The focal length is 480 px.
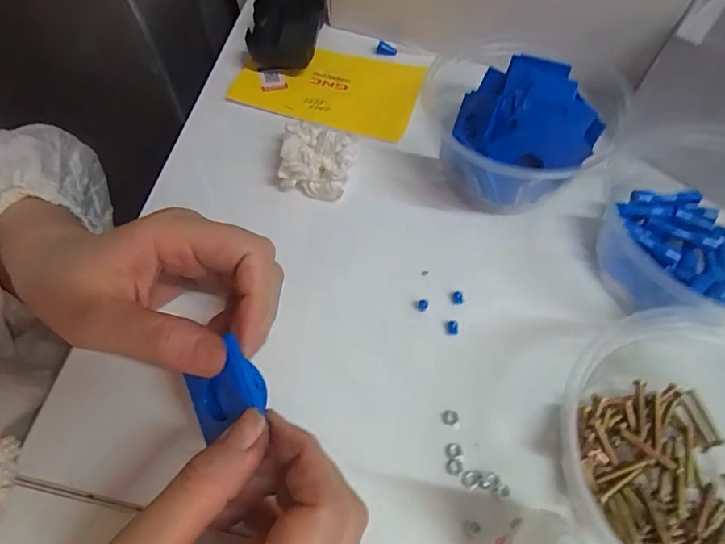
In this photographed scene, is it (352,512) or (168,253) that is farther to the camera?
(168,253)

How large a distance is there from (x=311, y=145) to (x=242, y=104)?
0.256 feet

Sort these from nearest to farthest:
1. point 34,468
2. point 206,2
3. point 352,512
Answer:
1. point 352,512
2. point 34,468
3. point 206,2

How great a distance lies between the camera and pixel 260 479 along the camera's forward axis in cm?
19.8

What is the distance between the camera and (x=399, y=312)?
0.910 ft

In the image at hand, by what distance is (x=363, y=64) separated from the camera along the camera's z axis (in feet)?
1.196

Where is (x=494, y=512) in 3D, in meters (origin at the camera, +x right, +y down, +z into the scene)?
(0.061, 0.111, 0.229)

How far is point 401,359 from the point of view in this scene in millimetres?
265

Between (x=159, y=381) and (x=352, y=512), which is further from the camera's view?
(x=159, y=381)

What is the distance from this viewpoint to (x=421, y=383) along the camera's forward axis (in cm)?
25.9

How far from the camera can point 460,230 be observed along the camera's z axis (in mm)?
300

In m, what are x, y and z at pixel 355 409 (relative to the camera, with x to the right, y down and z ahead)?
(-0.004, 0.071, 0.251)

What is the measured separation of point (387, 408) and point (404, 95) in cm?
22.1

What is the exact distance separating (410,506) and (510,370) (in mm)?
86

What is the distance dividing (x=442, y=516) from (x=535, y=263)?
0.148 m

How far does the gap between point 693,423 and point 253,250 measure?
223 mm

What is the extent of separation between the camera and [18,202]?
0.977ft

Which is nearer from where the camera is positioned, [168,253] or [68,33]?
[168,253]

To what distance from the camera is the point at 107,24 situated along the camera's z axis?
1.382 ft

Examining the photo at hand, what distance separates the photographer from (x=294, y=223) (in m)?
0.304

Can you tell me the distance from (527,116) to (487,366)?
152 millimetres

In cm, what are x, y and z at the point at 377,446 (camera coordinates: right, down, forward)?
(0.7, 8.6, 24.2)

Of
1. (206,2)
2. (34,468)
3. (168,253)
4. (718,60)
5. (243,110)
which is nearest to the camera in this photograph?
(168,253)
